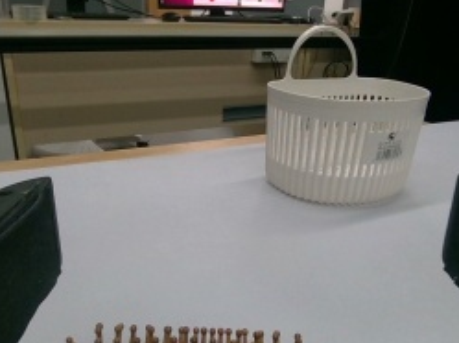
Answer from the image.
I'm curious how wide the basket is. Give it in centimeters. Return JSON.
=> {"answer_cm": 14.1}
